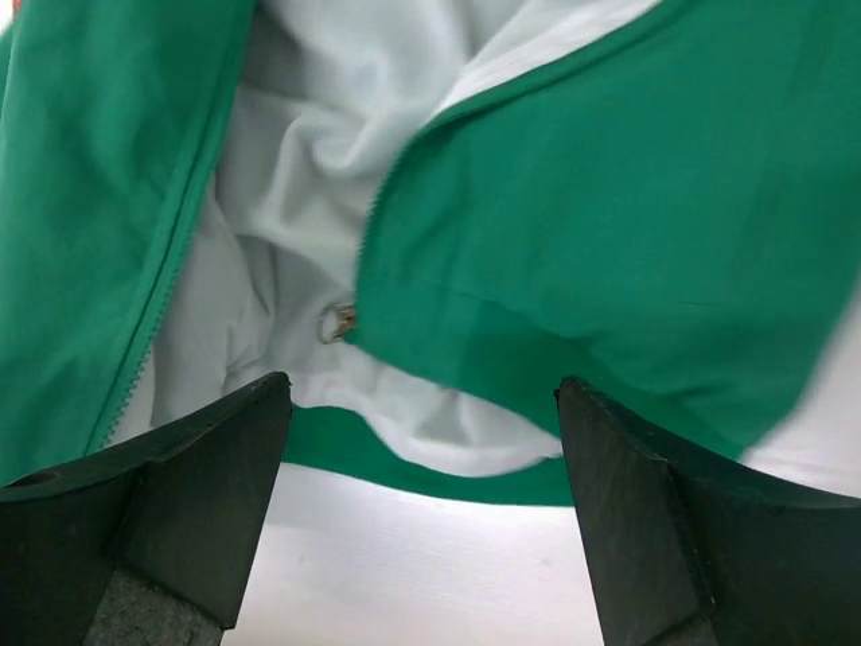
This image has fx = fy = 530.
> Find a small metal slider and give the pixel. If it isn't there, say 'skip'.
<337, 319>
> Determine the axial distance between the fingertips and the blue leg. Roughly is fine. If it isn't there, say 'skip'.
skip
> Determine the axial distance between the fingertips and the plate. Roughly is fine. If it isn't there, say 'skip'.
skip
